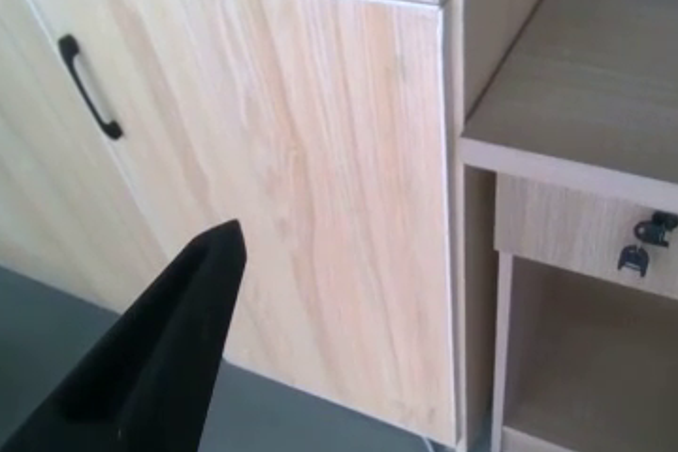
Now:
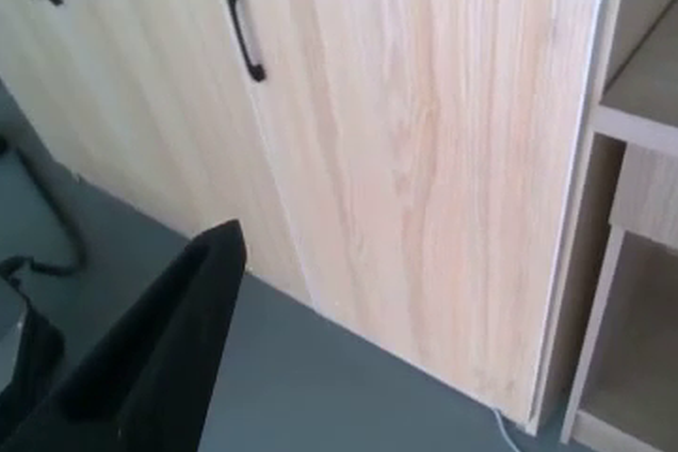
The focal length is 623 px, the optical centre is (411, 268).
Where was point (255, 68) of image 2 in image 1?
[108, 126]
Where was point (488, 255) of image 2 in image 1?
[384, 291]
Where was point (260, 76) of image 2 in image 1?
[116, 133]
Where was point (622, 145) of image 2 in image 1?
[492, 175]
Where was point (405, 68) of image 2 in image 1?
[263, 114]
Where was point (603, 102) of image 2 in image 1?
[465, 134]
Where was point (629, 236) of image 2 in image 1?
[518, 260]
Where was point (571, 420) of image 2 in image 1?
[498, 437]
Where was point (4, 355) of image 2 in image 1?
out of view
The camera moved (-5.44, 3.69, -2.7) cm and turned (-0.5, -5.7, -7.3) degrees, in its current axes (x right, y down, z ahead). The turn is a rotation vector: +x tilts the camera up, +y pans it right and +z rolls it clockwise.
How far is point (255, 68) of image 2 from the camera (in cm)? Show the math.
Match in image 1: (108, 126)
Lens distortion: small
Corrected for the turn = (108, 126) rotated by (0.5, 5.7, 7.3) degrees = (200, 94)
Disparity in x = 200 - 255 = -55 px
Pixels from centre = 200 - 411 = -211 px
Depth = (focal length · move right - pixels from centre · move ahead) / disparity = (623 · (-5.44) - (-211) · (-2.7)) / (-55) = (-3389.12 - 569.7) / (-55) = -3958.82 / (-55) = 72.0 cm
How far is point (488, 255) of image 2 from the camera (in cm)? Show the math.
Match in image 1: (384, 291)
Lens distortion: small
Corrected for the turn = (384, 291) rotated by (0.5, 5.7, 7.3) degrees = (444, 286)
Disparity in x = 444 - 488 = -44 px
Pixels from centre = 444 - 411 = 33 px
Depth = (focal length · move right - pixels from centre · move ahead) / disparity = (623 · (-5.44) - 33 · (-2.7)) / (-44) = (-3389.12 - (-89.1)) / (-44) = -3300.02 / (-44) = 75.0 cm
